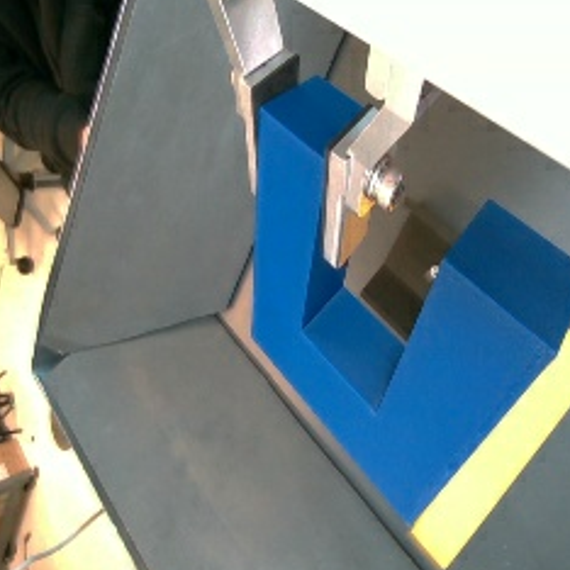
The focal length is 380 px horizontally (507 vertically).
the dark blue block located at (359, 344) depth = 0.16 m.
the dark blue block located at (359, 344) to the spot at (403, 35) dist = 0.10 m.
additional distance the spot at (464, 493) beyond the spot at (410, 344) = 0.22 m.
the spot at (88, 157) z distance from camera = 0.39 m.
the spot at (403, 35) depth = 0.08 m.
